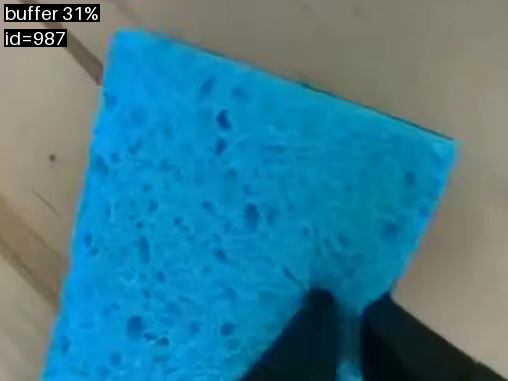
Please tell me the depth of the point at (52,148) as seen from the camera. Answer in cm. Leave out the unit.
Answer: 12.6
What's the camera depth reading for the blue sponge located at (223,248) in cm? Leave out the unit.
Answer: 10.5
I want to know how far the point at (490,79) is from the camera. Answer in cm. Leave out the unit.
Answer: 10.6
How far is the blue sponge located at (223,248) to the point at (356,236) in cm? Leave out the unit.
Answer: 2.5
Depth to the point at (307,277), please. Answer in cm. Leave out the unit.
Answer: 10.3
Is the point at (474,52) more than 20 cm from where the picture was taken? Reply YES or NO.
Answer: NO
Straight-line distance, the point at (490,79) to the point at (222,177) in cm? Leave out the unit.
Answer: 5.5
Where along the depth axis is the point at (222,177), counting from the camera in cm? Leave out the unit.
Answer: 10.4
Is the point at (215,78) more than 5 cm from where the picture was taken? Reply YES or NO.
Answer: YES
